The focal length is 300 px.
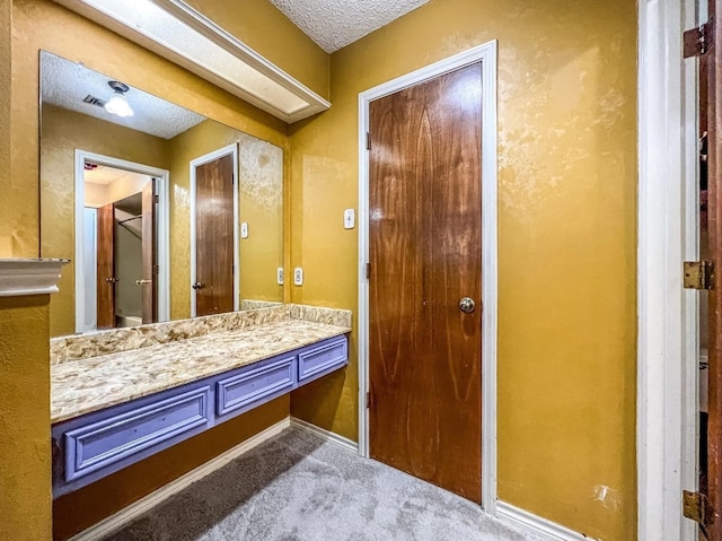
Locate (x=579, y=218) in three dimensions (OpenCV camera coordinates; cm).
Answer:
(91, -22, 125)

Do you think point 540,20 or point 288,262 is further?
point 288,262

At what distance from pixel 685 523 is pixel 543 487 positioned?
438 mm

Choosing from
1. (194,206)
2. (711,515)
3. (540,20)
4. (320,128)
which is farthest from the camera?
(320,128)

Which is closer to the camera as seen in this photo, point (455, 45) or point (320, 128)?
point (455, 45)

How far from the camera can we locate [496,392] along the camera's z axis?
4.71ft

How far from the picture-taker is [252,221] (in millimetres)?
2025

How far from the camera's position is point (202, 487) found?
5.29ft

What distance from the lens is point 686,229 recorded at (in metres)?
1.02

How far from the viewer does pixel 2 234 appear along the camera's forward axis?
0.73 metres

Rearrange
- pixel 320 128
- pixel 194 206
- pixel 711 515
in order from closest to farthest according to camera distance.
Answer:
pixel 711 515
pixel 194 206
pixel 320 128

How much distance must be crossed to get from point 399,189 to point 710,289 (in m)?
1.28

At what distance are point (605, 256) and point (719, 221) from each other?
0.32 m

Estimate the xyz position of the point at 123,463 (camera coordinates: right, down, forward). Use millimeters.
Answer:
(-755, 614, 955)

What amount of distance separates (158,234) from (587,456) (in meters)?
2.27

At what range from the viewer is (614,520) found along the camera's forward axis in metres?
1.19

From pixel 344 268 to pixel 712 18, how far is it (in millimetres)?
1770

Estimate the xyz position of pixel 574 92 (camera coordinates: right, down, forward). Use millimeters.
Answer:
(892, -744, 1253)

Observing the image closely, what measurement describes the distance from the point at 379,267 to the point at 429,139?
2.45 ft

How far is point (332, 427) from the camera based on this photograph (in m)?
2.03

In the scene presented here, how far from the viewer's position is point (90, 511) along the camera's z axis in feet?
4.25

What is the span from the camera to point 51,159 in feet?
3.85
